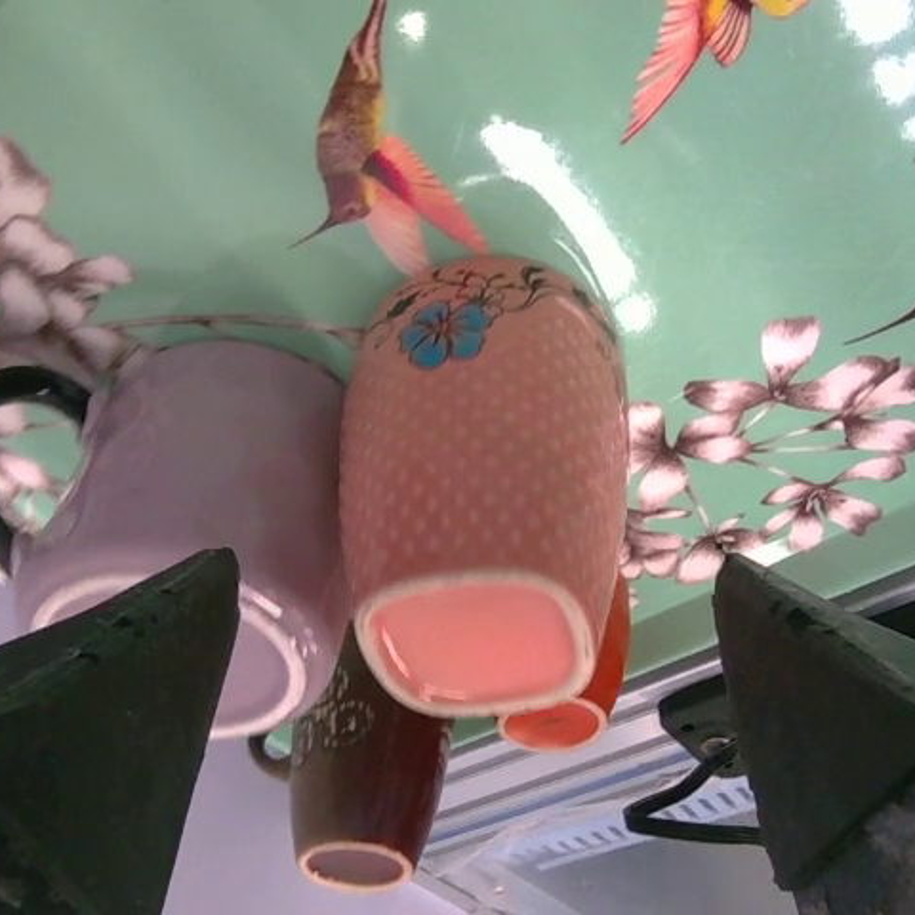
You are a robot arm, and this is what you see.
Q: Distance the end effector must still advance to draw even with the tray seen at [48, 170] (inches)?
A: 4.6 inches
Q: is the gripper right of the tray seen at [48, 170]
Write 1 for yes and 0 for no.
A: 1
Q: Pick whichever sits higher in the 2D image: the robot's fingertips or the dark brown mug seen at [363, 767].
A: The robot's fingertips
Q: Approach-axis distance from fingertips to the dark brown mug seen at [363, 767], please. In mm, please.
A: 25 millimetres
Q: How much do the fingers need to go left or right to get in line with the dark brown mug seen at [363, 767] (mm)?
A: Left 41 millimetres
